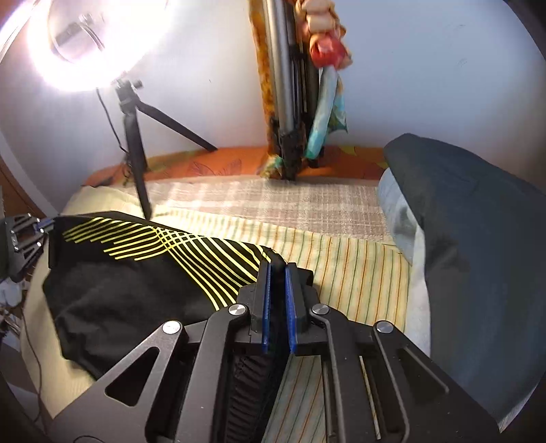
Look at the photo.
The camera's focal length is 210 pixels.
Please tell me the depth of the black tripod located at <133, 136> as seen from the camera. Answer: ~9.2 in.
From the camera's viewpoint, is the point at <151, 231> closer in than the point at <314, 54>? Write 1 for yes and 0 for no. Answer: 0
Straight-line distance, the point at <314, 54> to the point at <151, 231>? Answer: ~10.7 in.
